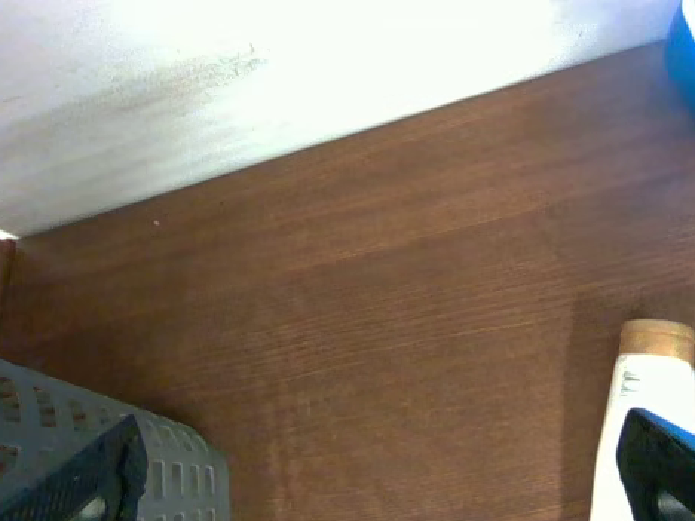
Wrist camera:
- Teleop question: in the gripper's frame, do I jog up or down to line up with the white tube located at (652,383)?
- Down.
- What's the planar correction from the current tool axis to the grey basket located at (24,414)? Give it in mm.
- Left: 171 millimetres, down: 91 millimetres.
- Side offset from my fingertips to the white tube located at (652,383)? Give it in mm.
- Right: 186 millimetres.
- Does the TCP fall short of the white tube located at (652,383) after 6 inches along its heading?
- Yes.
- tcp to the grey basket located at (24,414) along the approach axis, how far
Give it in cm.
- ~10.3 centimetres.
